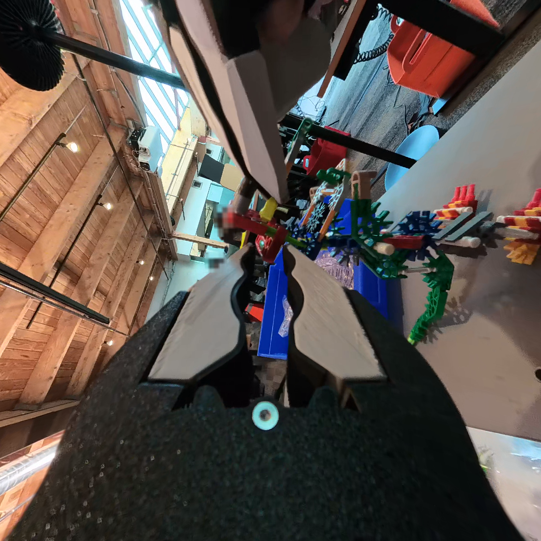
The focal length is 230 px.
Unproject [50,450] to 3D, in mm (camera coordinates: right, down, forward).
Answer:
(-2934, 2394, 3025)

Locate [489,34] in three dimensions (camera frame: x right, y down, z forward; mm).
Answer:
(880, -948, 912)

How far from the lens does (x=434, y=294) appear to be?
183mm

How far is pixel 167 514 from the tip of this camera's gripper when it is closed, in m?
0.128

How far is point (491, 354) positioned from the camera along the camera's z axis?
0.169 meters

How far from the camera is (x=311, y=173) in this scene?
252.0 centimetres

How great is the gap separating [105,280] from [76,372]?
1879 mm

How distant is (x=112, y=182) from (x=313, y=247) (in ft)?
18.317

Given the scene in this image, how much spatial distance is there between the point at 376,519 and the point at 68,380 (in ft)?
20.210

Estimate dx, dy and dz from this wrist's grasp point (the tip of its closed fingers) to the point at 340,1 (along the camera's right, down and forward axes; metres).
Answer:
(0.281, -1.062, 0.758)

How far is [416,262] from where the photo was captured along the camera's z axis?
0.821ft

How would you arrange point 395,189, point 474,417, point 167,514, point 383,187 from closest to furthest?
point 167,514 < point 474,417 < point 395,189 < point 383,187

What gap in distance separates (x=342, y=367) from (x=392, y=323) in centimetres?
24.2

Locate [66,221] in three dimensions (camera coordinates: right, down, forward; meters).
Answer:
(-2.910, -0.704, 3.231)

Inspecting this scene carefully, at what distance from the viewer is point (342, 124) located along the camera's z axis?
2529 millimetres

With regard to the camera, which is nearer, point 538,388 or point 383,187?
point 538,388

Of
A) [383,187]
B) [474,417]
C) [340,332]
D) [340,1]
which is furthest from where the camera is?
[383,187]

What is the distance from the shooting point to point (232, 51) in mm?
81

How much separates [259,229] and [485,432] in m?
0.213

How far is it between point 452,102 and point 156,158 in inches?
172.27

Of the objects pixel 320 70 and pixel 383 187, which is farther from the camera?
pixel 383 187

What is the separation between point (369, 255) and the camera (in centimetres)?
15.0

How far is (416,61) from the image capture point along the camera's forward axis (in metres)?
1.068

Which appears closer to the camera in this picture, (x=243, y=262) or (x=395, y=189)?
(x=243, y=262)

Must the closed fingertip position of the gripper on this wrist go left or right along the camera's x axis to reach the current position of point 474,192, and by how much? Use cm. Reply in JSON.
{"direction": "right", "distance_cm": 18.6}

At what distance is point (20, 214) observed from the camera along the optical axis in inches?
108.20

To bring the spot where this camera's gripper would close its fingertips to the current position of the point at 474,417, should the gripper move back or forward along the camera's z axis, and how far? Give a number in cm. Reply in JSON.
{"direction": "forward", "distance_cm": 1.9}
